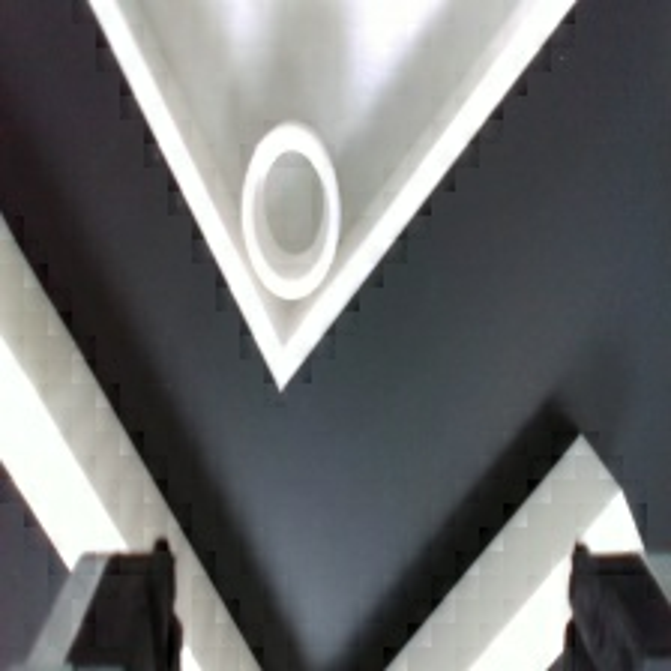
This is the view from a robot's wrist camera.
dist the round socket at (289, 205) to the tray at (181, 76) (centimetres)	4.5
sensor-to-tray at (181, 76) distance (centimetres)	16.8
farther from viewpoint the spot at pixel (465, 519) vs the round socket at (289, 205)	spot at pixel (465, 519)
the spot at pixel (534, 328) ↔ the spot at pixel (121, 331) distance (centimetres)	16.5
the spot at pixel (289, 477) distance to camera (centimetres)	20.0
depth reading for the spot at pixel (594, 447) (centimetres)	20.4
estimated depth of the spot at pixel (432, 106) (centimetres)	17.6
